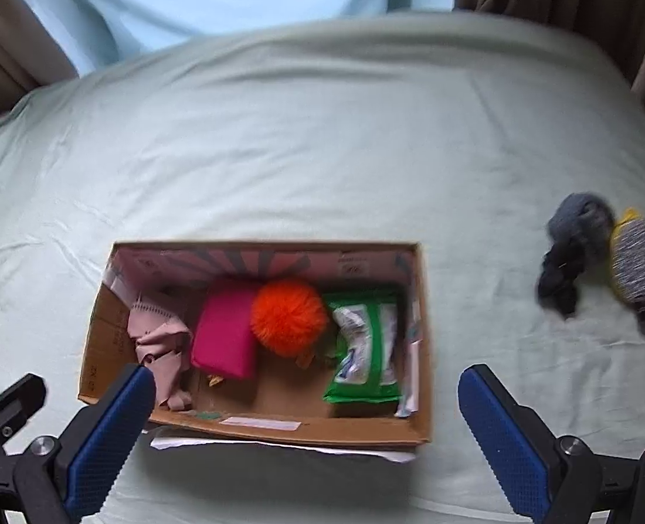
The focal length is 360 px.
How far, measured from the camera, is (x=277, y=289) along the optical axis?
1.094ft

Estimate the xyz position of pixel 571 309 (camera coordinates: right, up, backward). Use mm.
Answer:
(284, -53, -337)

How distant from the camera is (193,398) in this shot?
0.352 meters

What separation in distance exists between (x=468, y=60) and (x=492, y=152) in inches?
8.58

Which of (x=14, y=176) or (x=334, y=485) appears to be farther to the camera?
(x=14, y=176)

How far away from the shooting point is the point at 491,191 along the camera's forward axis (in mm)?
420

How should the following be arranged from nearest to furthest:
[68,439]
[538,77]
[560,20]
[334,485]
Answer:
1. [68,439]
2. [334,485]
3. [538,77]
4. [560,20]

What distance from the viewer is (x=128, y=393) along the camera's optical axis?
3.33 inches

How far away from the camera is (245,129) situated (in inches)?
20.39

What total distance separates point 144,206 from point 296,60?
357 millimetres

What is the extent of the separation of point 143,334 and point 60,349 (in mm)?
187

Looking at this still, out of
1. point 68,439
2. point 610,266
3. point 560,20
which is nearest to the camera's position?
point 68,439

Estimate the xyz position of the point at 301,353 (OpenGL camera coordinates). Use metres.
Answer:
(-0.020, -0.089, -0.344)

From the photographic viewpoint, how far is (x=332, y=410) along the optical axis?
0.333 metres

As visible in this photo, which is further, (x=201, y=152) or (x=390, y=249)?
(x=201, y=152)

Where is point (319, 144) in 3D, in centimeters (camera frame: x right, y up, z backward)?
(-0.3, 16.4, -48.6)

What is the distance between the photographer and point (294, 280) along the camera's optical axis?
342 mm

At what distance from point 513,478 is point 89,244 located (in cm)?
56.8

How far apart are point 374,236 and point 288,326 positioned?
0.157 metres

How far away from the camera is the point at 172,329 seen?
335 mm

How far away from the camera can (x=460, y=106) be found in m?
0.488

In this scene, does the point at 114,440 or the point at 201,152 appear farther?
the point at 201,152

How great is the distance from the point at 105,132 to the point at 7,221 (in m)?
0.290
